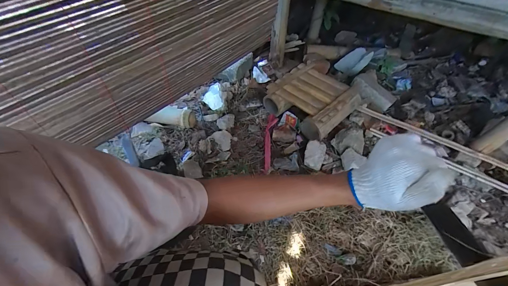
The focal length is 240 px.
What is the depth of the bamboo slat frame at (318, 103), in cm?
99.7
